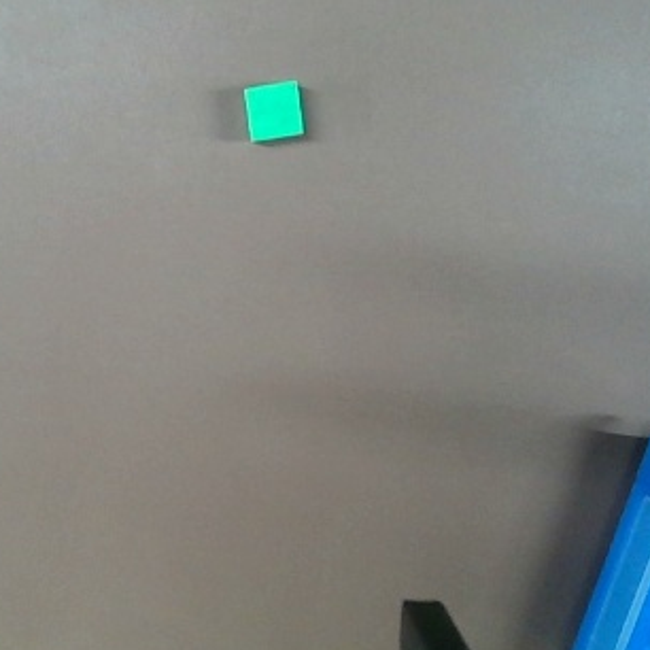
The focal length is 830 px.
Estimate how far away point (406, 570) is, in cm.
65.5
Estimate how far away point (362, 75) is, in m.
0.571
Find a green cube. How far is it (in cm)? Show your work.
Location: (275, 113)
Endpoints: (270, 83), (278, 139)
Apparent size = sqrt((278 - 270)^2 + (139 - 83)^2) = 57 px
Physical size: about 3.7 cm
Depth = focal length * physical size / apparent size = 830 * 3.7 / 57 = 53.9 cm
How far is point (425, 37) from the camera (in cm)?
56.3
